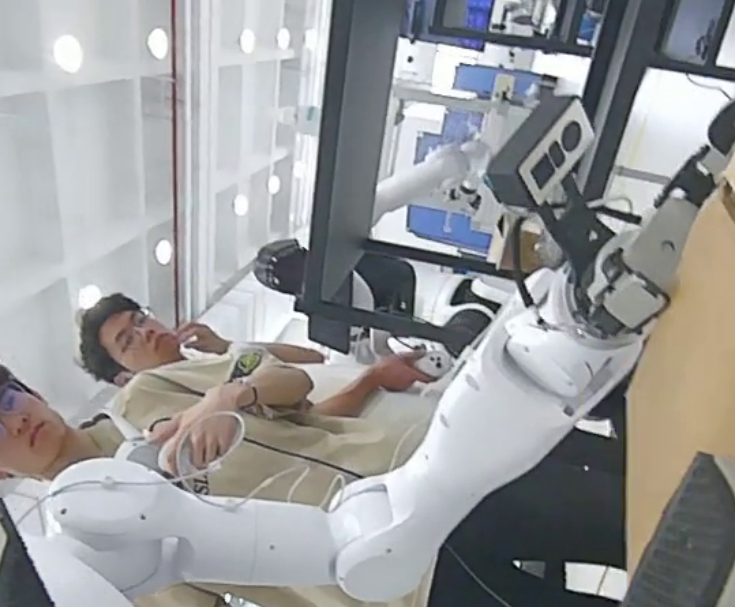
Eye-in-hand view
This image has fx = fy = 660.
Question: Tell me the distance from the viewpoint to pixel (573, 289). Reply in plain English.
Answer: From the lens, pixel (573, 289) is about 18.9 inches away.

Question: which one is more distant pixel (386, 528) or pixel (552, 330)
Reply in plain English.
Answer: Between pixel (386, 528) and pixel (552, 330), the one lying at greater depth is pixel (386, 528).

Question: Is pixel (385, 55) farther from the camera than pixel (337, 156)? Reply YES or NO.
Answer: YES.

Question: How far from pixel (386, 528) is pixel (337, 156)? Reply in plain English.
Answer: Going straight from pixel (337, 156) to pixel (386, 528) covers 19.8 inches.

Question: is pixel (484, 437) closer than 10 inches to the camera
Reply YES or NO.
Answer: NO.

Question: How far back from the lens is pixel (558, 474)? Reply in plain English.
Answer: In camera coordinates, pixel (558, 474) has a depth of 38.9 inches.

Question: What's the spatial distance between pixel (558, 474) and pixel (552, 330)? Reply in plain English.
Answer: As the crow flies, pixel (558, 474) to pixel (552, 330) is 20.8 inches.

